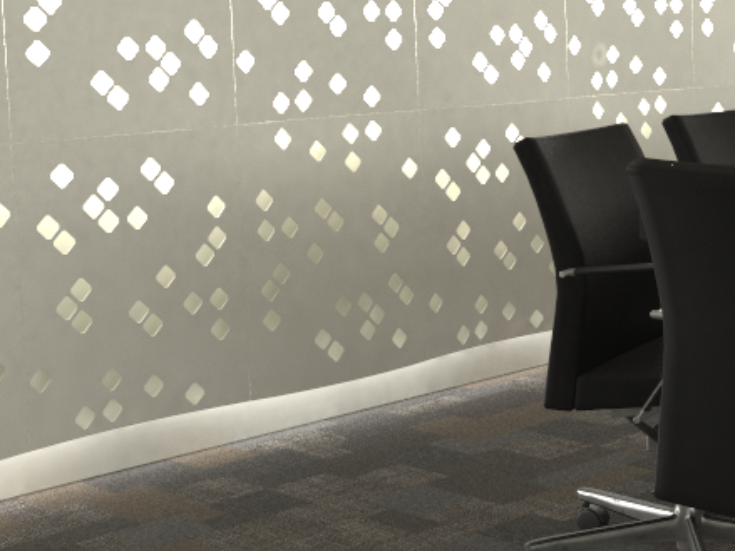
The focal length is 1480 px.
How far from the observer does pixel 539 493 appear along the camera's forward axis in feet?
10.1

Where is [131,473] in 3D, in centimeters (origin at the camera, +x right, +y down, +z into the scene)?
(-53, 44, 332)

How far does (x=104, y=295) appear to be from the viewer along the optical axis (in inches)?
126

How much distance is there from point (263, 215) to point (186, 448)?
1.88 feet

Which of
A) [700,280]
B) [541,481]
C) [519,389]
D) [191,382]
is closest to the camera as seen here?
[700,280]

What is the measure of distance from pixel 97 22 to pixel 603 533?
1487mm

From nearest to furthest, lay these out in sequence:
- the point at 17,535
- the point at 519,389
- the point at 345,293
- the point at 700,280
1. the point at 700,280
2. the point at 17,535
3. the point at 345,293
4. the point at 519,389

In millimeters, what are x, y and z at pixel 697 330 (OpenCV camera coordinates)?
(413, 68, 1915)

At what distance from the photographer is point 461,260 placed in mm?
4058

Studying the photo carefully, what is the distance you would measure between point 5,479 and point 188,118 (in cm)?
88

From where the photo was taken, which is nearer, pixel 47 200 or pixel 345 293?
pixel 47 200

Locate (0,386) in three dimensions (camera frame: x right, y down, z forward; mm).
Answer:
(-758, 229, 3044)

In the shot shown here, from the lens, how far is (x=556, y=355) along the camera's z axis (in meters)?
2.46

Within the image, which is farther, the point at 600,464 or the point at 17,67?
the point at 600,464

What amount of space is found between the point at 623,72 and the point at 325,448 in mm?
1606

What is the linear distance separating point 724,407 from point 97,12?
5.77ft

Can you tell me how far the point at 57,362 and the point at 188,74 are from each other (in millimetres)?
705

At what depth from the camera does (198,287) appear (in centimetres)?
338

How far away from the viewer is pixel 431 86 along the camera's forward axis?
384 centimetres

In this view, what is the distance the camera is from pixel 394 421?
3.71 m

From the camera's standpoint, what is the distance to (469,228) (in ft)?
13.1

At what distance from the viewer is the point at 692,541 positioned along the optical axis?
2.51 meters
